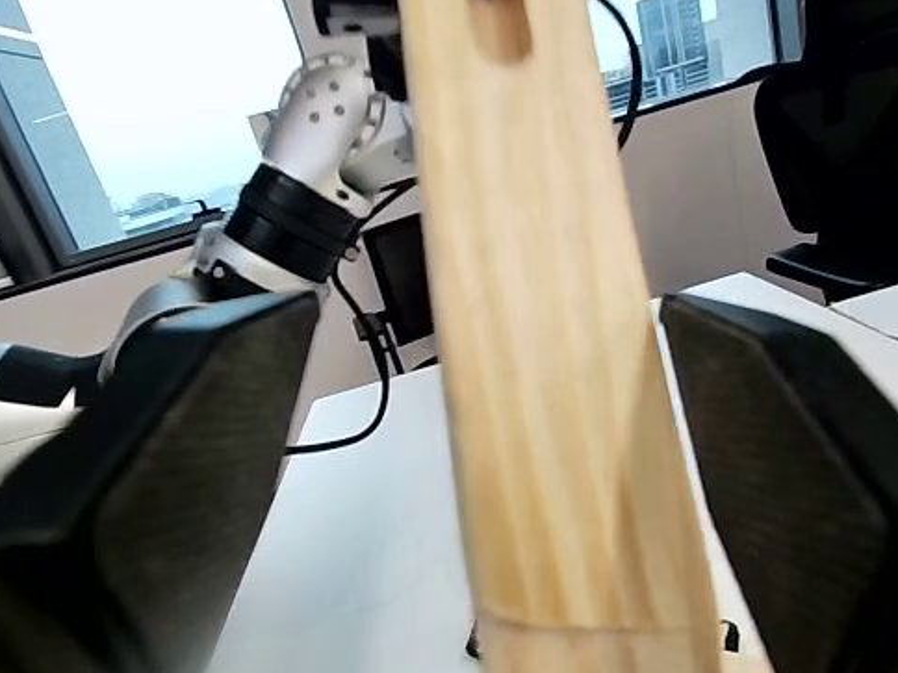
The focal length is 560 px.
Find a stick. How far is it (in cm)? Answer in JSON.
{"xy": [581, 531], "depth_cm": 8.0}
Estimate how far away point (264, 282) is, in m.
0.324
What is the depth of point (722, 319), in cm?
7.7
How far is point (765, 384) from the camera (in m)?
0.066
